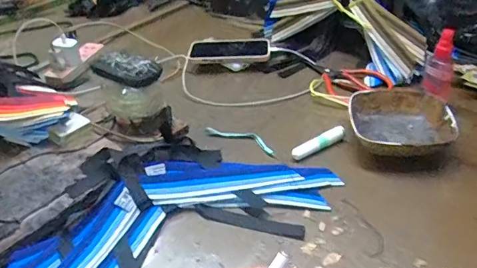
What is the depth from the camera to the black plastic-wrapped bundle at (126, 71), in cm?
55.2
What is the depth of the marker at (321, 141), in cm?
56.5
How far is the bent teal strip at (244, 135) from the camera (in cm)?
60.2
